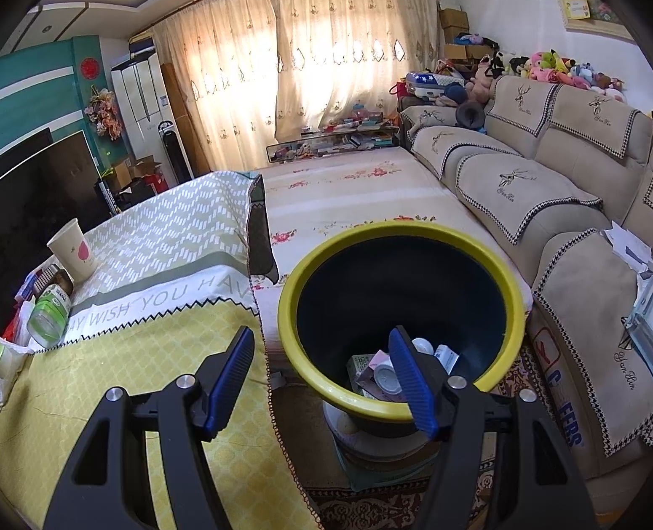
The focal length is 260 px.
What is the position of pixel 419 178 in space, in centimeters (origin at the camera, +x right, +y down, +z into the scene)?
(61.6, -57.2, 156.8)

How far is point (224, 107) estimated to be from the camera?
7.277ft

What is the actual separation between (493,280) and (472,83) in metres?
2.289

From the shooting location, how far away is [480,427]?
52mm

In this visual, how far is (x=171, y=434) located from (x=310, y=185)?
1.787 metres

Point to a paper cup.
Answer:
[72, 257]

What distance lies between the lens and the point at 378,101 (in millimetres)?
2285

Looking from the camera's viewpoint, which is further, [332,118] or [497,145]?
[332,118]

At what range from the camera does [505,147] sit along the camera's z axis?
124.0 cm

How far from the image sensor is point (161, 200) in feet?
1.247

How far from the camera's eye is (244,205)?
402 mm

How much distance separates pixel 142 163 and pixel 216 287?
7.739 feet

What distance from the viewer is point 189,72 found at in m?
1.894

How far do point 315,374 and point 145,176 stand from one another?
8.045ft

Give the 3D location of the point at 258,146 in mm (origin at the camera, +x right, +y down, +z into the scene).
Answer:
(-731, -1288, 2536)

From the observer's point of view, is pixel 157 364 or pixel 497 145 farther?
pixel 497 145

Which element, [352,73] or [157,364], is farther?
[352,73]

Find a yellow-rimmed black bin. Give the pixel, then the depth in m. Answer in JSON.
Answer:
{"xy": [408, 233], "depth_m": 0.305}

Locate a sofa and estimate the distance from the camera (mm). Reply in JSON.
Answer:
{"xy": [534, 193], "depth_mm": 687}

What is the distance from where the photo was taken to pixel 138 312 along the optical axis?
0.641 ft
